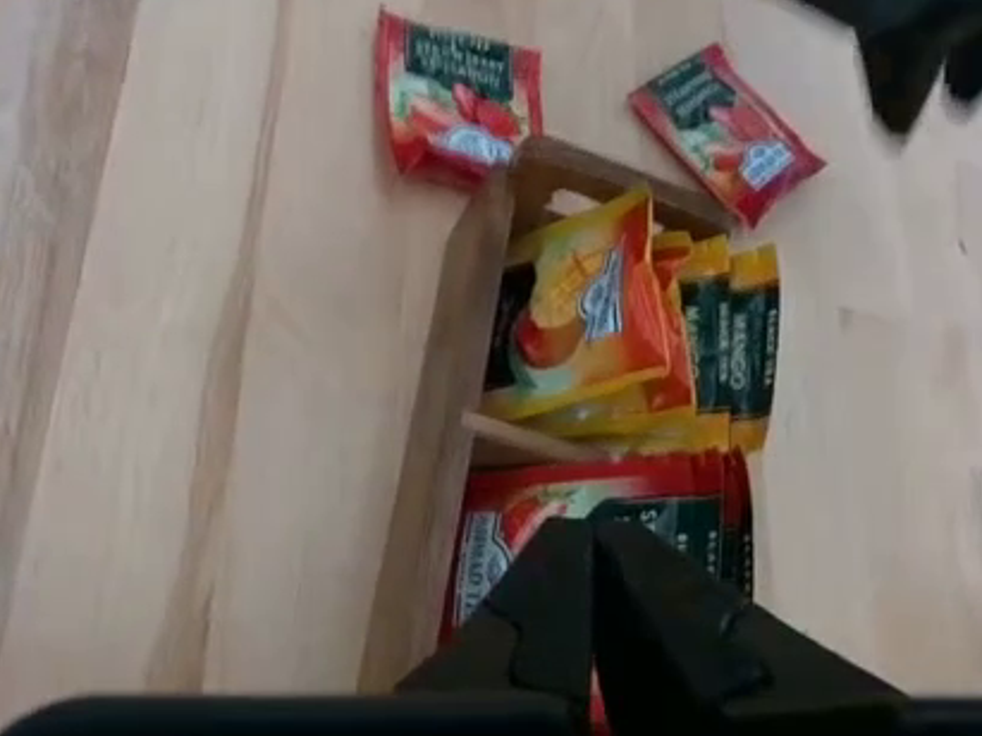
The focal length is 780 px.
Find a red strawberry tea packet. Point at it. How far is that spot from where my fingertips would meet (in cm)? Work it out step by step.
Where the fingertips would meet: pixel (588, 533), depth ~ 10.9 cm
Red strawberry tea packet: pixel (457, 80), depth ~ 28.5 cm
Forward = object depth - fingertip depth = 28.5 - 10.9 = 17.6 cm
Right of the fingertips ~ -3.1 cm
Down from the fingertips ~ -13.6 cm
Straight-line distance = sqrt(forward**2 + right**2 + down**2) = sqrt(17.6**2 + (-3.1)**2 + (-13.6)**2) = 22.5 cm
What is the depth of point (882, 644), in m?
0.287
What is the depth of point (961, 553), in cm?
31.5
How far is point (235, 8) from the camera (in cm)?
26.4
